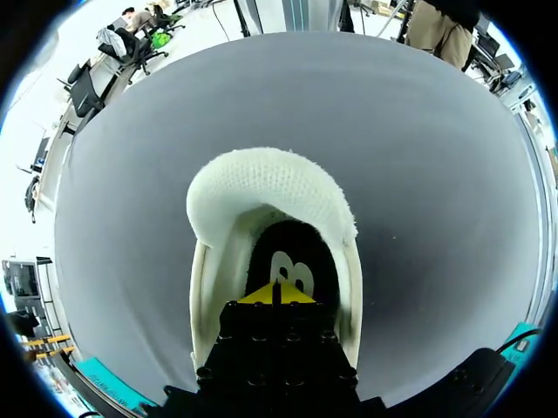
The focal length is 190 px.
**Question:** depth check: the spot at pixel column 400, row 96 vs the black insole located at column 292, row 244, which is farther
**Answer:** spot at pixel column 400, row 96

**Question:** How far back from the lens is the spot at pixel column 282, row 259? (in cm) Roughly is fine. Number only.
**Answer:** 11

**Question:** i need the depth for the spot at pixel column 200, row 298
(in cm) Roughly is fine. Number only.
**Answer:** 7

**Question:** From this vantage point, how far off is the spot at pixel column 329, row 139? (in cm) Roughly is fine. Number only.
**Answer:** 16

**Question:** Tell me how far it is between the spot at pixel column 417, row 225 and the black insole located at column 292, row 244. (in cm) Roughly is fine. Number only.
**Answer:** 13

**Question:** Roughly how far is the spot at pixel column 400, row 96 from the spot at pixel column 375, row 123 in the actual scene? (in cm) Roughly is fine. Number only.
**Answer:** 8

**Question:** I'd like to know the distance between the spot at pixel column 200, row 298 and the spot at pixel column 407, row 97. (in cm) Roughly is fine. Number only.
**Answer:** 29

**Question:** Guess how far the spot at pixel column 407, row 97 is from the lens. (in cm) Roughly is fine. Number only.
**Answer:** 16

